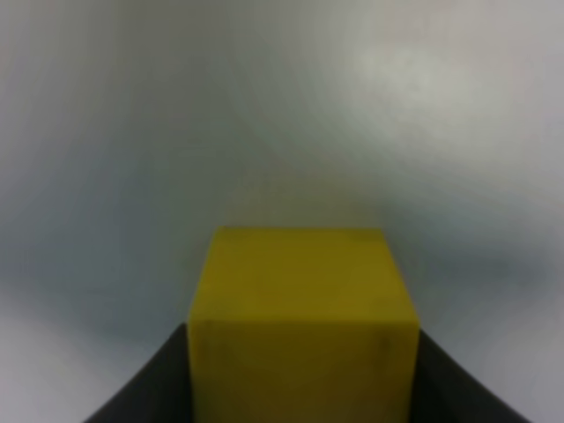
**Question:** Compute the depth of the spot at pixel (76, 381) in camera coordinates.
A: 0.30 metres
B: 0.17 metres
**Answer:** B

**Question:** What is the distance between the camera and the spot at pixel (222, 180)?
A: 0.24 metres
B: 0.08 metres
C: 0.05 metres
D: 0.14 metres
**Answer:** D

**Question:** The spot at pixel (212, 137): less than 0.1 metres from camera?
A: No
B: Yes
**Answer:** A

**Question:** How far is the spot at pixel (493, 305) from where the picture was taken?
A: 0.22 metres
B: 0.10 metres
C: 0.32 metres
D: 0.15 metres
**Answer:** D

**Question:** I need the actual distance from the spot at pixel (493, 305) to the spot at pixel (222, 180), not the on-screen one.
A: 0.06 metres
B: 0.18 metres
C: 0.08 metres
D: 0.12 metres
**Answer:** C

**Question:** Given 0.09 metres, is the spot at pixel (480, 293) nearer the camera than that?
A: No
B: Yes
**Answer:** A

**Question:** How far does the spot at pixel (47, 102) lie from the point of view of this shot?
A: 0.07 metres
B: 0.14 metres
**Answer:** B

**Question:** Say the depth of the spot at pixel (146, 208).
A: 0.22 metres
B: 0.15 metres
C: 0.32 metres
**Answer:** B

